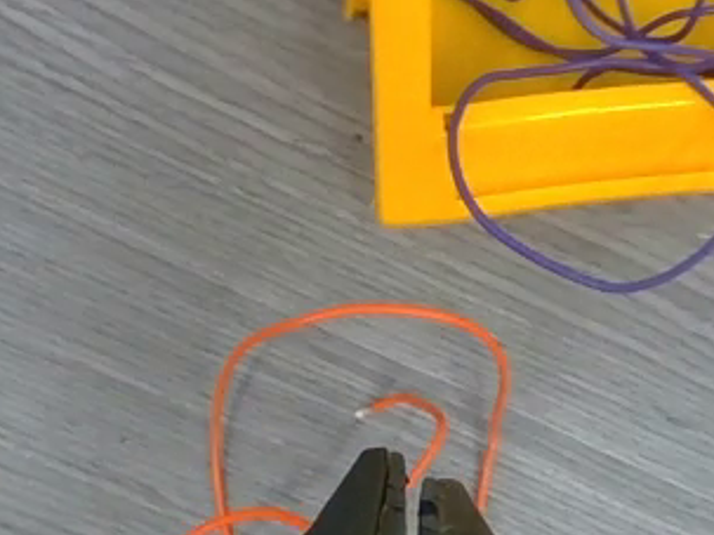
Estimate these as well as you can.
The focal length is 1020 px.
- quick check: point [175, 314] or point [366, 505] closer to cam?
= point [366, 505]
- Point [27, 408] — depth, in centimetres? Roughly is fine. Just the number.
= 23
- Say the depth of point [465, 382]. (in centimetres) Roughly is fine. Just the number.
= 24
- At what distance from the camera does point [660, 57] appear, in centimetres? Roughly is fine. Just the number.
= 21
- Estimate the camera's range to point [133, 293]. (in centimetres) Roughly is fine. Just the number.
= 24
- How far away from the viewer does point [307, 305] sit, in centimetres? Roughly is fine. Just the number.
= 24
